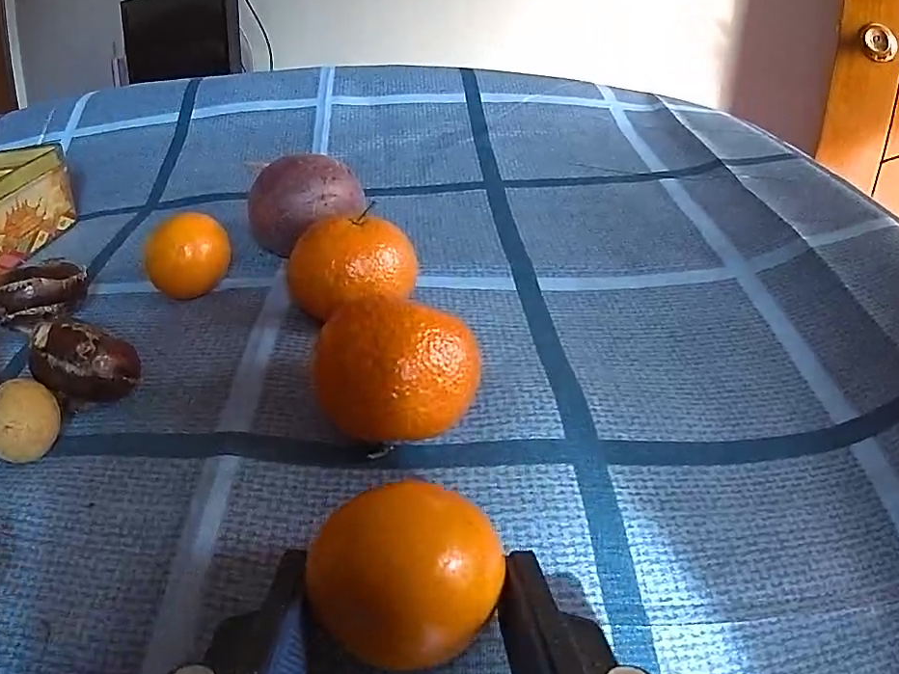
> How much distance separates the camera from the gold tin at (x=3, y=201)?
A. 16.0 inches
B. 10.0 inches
B
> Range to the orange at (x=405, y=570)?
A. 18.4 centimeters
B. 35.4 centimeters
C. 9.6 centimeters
C
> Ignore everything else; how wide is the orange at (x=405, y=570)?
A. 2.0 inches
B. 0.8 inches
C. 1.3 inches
C
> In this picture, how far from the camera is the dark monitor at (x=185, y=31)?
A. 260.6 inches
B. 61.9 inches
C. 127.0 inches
B
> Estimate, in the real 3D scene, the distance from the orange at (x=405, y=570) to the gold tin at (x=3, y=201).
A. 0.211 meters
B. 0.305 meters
B
